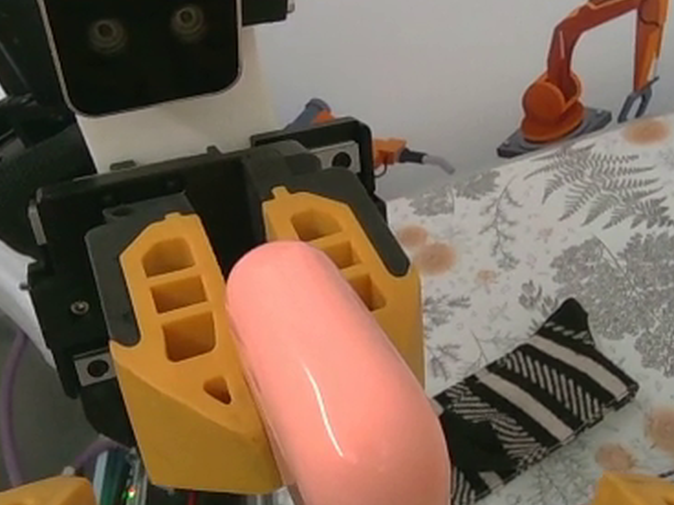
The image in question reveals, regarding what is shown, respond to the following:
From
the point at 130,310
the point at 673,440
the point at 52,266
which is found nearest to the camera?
the point at 130,310

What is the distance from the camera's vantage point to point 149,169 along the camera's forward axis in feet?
0.621

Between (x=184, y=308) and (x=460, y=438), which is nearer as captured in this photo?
(x=184, y=308)

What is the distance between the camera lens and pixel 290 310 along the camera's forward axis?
0.119 m

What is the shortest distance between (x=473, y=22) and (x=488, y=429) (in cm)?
40.5

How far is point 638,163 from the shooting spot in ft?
2.073

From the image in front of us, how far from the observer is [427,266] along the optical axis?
0.610m

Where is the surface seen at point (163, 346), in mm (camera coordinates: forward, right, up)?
(141, -34, -18)

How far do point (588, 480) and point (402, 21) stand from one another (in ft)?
1.455

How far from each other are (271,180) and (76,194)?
5.1 cm

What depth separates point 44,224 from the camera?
7.30 inches

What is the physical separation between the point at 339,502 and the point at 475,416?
38.0 cm

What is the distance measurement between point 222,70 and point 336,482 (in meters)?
0.108

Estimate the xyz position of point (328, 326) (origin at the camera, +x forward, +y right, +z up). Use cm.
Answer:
(11.5, -0.1, -1.2)

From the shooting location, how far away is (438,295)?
1.900 ft

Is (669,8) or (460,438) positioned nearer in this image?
(460,438)

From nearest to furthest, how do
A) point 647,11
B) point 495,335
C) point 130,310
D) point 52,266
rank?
point 130,310 → point 52,266 → point 495,335 → point 647,11

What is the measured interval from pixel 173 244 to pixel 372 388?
0.073 meters

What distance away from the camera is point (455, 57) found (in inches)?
27.73

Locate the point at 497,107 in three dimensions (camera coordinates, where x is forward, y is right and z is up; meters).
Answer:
(0.741, 0.165, 0.150)

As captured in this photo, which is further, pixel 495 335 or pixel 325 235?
pixel 495 335

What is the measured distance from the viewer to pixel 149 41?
0.525 ft

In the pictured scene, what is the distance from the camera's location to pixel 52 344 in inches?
7.84
